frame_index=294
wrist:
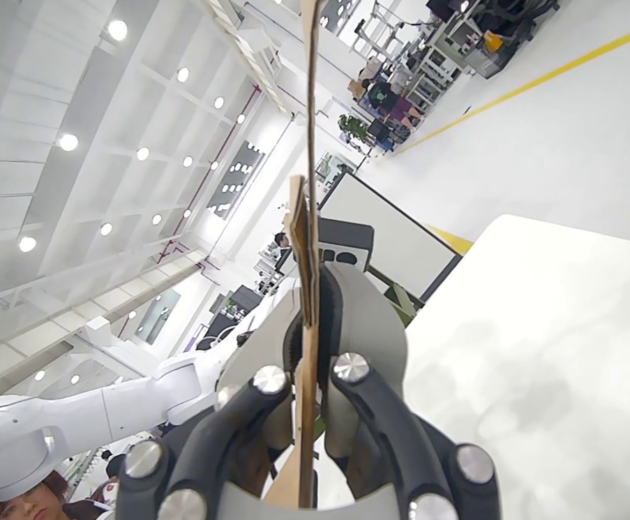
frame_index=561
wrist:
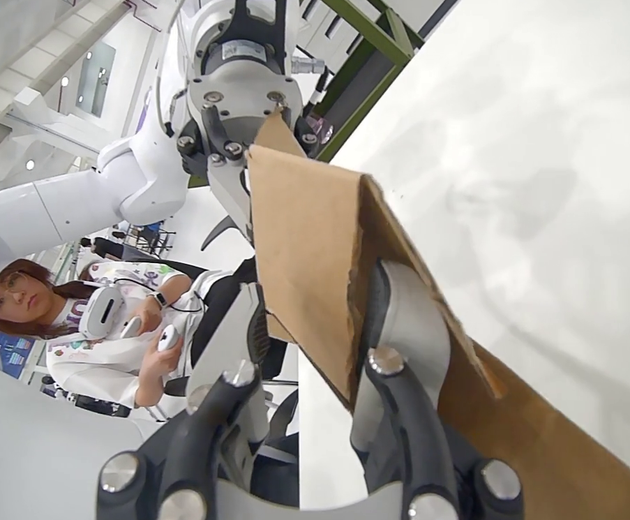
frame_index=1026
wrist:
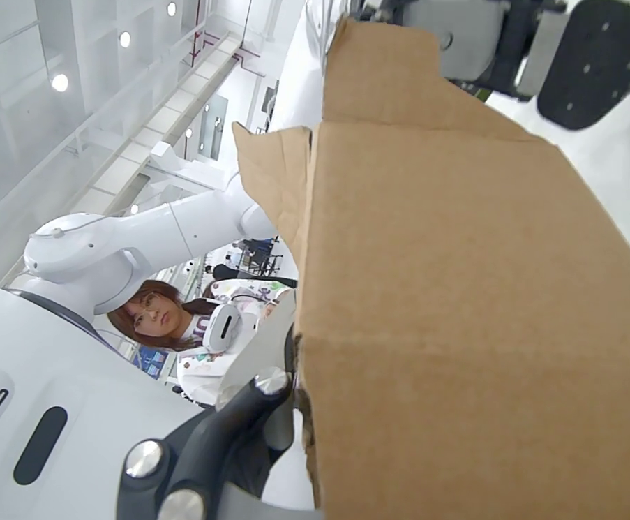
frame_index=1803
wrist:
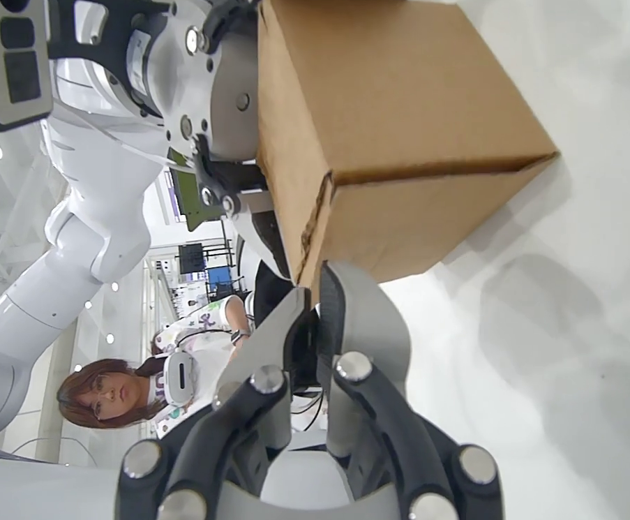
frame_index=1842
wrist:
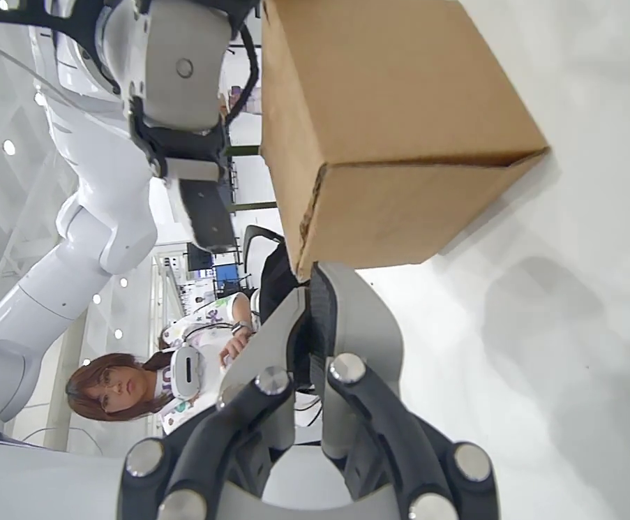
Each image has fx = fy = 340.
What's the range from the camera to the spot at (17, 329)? 0.44 meters
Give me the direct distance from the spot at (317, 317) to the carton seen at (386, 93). 0.08 meters
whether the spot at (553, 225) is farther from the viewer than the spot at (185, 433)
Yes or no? yes
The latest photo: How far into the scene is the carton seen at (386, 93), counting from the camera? 0.11 meters
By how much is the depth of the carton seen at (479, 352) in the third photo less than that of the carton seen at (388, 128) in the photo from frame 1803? 0.04 meters
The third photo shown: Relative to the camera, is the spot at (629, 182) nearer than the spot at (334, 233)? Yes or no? no
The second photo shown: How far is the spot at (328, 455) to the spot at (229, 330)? 0.36 meters
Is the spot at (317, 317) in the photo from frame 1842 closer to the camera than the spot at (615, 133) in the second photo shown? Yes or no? yes
